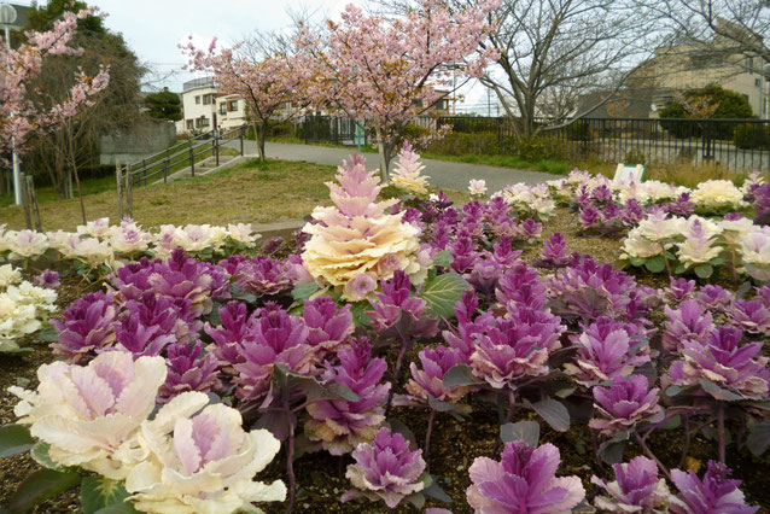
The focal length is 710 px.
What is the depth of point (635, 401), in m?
1.420
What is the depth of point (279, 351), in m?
1.417
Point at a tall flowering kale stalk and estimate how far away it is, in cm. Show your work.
Pixel: (359, 237)
Edges: (353, 156), (362, 298)
Size in pixels = sqrt((362 - 353)**2 + (298 - 156)**2) = 142 px
Physical size ~ 32.3 cm
Depth = focal length * physical size / size in pixels = 710 * 32.3 / 142 = 161.5 cm
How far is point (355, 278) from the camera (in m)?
1.591
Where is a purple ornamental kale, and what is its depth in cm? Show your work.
Pixel: (346, 413)
Edges: (331, 453), (371, 345)
Size in pixels = sqrt((371 - 331)**2 + (453 - 345)**2) = 115 px
Physical size ~ 22.9 cm
Depth = focal length * physical size / size in pixels = 710 * 22.9 / 115 = 141.4 cm
